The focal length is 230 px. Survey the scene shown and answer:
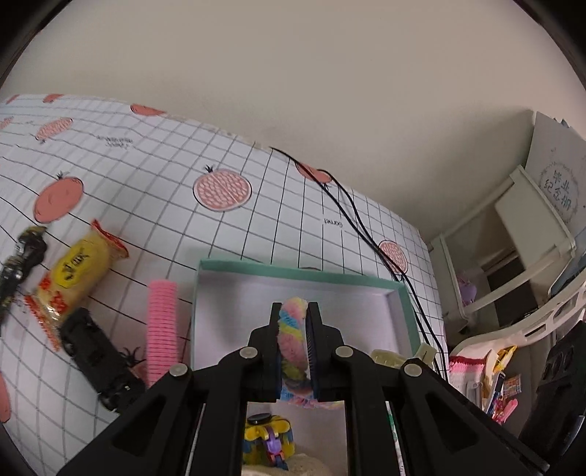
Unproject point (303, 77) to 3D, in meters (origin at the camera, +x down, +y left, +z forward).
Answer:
(-0.262, -0.018, 0.263)

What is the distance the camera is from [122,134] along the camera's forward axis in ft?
0.672

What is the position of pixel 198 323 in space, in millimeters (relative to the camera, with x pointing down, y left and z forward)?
(53, 70, 155)

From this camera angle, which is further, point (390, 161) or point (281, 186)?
point (390, 161)

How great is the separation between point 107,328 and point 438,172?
530mm

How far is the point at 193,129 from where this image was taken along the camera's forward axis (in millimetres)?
266

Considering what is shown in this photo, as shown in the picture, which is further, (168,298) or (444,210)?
(444,210)

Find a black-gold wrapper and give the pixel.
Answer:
[20, 256]

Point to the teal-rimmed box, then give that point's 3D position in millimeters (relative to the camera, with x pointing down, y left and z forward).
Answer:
[293,270], at (15, -2, 189)

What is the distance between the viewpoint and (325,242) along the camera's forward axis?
265 millimetres

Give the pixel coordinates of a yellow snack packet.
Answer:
[73,275]

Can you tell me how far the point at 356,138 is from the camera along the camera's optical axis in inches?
13.20

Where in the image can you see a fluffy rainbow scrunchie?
(292,330)

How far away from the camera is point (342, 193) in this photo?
339mm

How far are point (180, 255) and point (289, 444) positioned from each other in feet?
0.555

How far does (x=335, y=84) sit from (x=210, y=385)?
0.373 meters

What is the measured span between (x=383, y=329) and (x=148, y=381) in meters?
0.235

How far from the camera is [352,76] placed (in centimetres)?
25.2

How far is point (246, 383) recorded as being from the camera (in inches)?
2.67

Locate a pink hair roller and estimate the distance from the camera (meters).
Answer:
(161,326), 0.122 meters

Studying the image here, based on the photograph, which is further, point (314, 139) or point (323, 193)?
point (314, 139)

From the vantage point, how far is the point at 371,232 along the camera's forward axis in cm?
32.4

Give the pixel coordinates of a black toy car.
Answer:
[99, 361]
